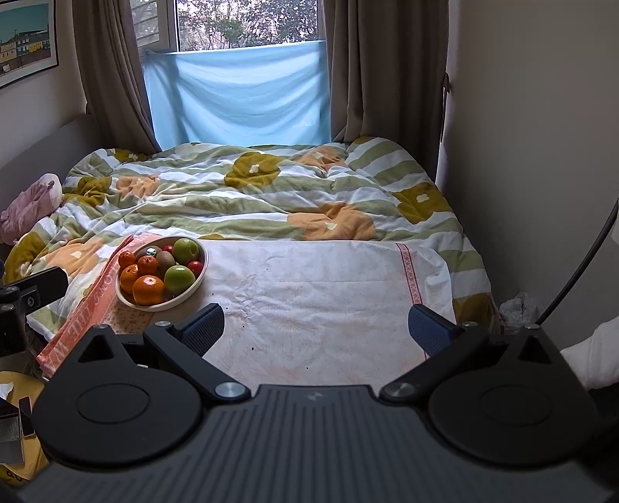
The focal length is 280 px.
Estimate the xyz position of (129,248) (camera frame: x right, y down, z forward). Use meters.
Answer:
(-0.429, 0.024, 0.575)

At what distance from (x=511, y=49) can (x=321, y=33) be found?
101.2 cm

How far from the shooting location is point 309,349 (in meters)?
0.398

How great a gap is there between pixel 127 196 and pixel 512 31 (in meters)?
1.685

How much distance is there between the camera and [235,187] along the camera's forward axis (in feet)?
3.707

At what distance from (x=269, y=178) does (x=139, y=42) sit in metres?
1.392

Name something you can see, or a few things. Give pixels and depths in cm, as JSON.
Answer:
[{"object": "orange cloth", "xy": [83, 317], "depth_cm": 39.3}, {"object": "pale cloth", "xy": [329, 302], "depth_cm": 46.8}, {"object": "striped floral quilt", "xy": [252, 194], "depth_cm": 108.4}]

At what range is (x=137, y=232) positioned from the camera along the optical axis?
3.146ft

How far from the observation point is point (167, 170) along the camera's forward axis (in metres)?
1.297

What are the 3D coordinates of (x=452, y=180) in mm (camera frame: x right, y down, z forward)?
(707, -290, 1327)

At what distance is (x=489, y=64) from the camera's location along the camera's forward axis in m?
0.834

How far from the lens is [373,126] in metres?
1.313

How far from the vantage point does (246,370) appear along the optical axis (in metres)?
0.369

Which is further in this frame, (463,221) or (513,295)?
(463,221)

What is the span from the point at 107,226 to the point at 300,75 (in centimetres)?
126.1

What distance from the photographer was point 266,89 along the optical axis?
1498 millimetres

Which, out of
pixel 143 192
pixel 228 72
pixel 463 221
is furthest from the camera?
pixel 228 72

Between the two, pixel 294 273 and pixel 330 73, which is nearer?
pixel 294 273
